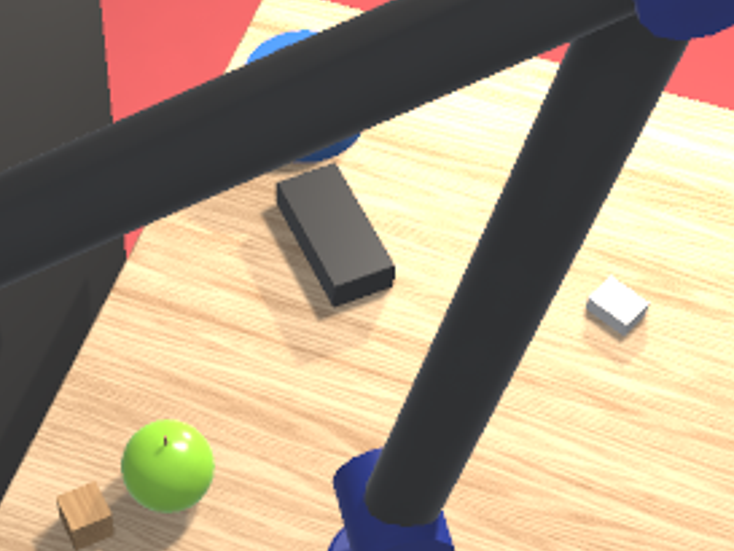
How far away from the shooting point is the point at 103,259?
2.16m

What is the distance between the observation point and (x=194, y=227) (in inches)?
64.41

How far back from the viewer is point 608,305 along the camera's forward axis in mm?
1587

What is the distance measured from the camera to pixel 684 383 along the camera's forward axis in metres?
1.57

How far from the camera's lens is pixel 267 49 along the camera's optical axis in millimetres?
1686

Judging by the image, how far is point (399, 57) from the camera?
937 millimetres

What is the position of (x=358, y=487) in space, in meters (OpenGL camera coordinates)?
(-0.006, -0.143, -1.355)

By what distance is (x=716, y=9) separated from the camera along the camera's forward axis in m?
0.96

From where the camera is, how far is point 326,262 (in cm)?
158.4

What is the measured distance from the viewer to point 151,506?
1.45 metres
